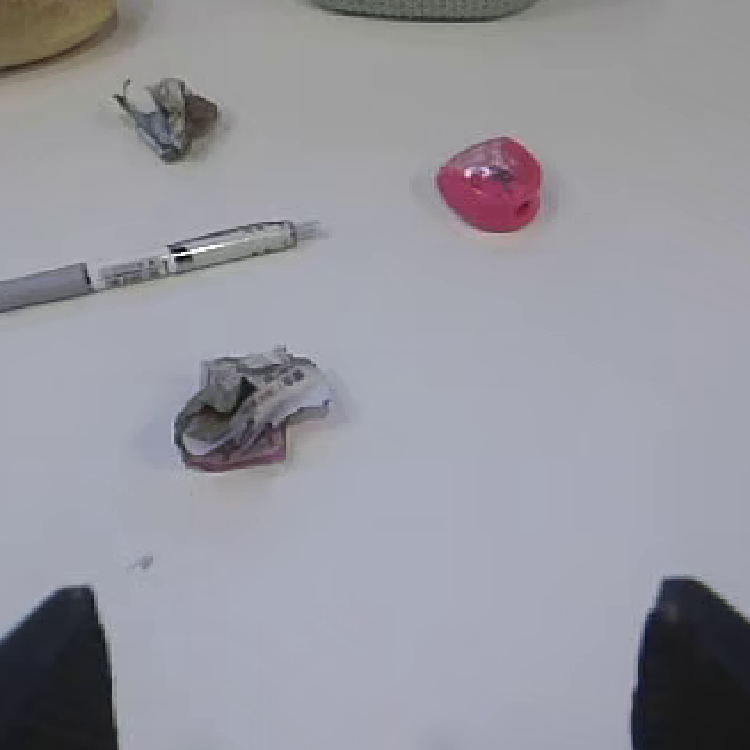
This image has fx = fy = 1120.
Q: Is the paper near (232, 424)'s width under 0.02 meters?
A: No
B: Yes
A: A
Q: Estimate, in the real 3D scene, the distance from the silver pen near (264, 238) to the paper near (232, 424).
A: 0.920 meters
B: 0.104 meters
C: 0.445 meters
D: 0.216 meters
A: B
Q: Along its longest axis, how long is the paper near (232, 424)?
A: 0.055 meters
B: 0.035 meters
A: A
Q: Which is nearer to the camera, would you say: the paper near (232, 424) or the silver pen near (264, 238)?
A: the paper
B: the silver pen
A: A
